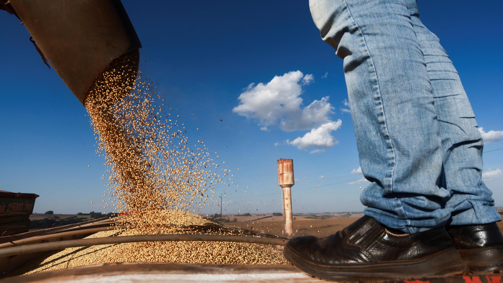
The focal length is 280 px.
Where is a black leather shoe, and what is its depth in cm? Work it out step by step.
Pixel: (375, 254)
Endpoints: (283, 254), (458, 254)
Size in the image = 458 - 283 = 175 px
Physical size ~ 28.5 cm
Depth = focal length * physical size / size in the image = 280 * 28.5 / 175 = 45.6 cm
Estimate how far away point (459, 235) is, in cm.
49.2
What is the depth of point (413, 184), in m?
0.45
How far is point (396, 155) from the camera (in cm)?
45.7
